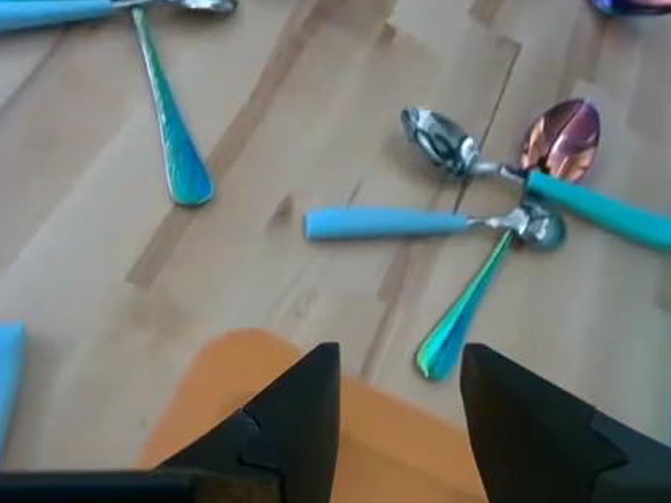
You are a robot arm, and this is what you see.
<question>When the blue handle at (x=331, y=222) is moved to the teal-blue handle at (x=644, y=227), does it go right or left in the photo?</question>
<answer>right</answer>
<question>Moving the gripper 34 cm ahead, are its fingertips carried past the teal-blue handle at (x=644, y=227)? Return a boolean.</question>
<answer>true</answer>
